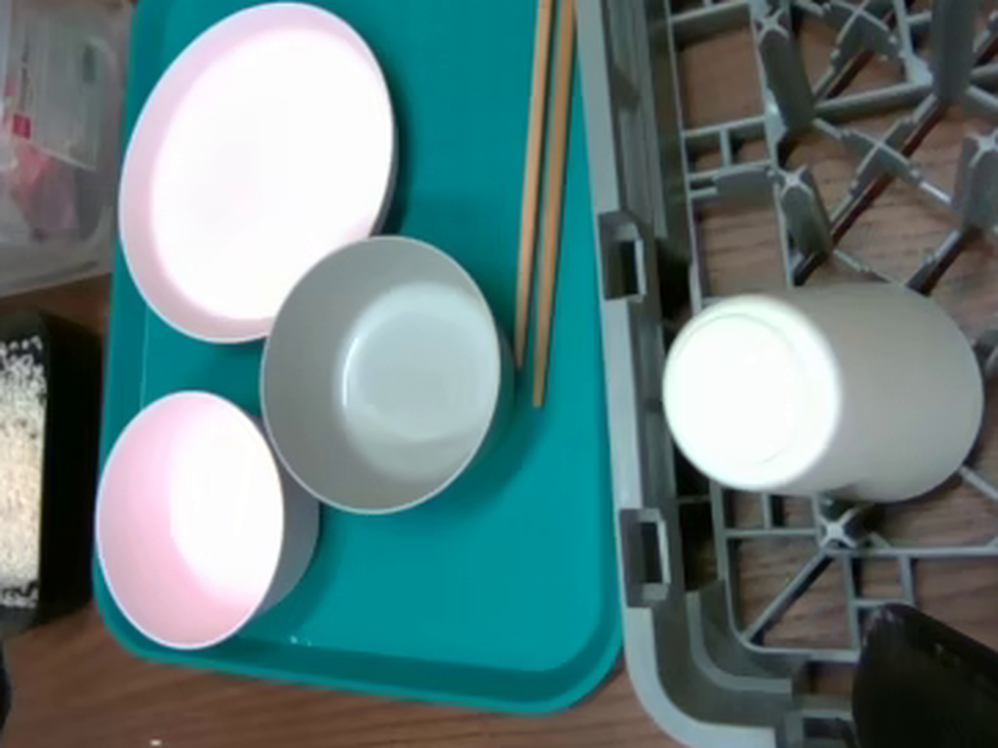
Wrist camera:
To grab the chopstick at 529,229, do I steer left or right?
Right for the chopstick at 529,229.

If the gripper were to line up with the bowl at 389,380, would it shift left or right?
Should be left.

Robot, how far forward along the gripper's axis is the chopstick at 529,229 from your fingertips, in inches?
Around 12.4 in forward.

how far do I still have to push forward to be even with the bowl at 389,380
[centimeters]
30.8 cm ahead.

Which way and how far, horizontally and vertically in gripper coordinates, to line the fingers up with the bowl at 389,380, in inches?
It's 0.8 in left and 5.2 in down in the gripper's frame.

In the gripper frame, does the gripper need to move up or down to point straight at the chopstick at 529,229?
You'd move down.

